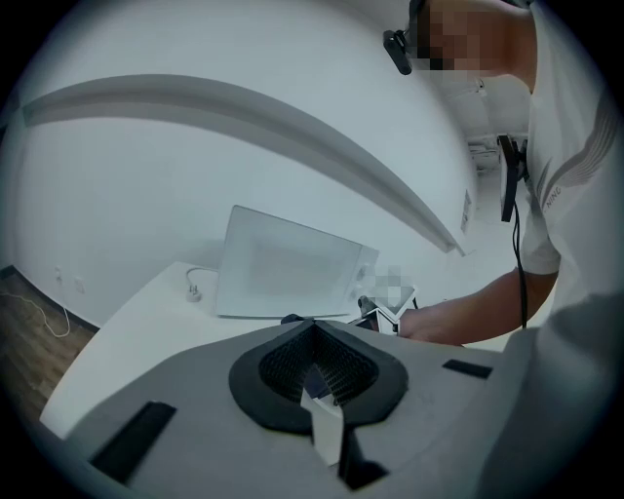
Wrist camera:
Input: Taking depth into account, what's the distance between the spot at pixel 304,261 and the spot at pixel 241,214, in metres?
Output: Straight line: 0.177 m.
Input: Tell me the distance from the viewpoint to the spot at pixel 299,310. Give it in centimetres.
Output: Around 38.5 cm.
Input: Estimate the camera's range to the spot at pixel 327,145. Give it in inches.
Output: I'd estimate 27.6 in.
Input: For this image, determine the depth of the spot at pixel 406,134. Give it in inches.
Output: It's about 29.1 in away.
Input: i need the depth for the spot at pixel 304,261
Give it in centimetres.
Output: 35.3 cm.
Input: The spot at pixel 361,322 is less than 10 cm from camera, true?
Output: No
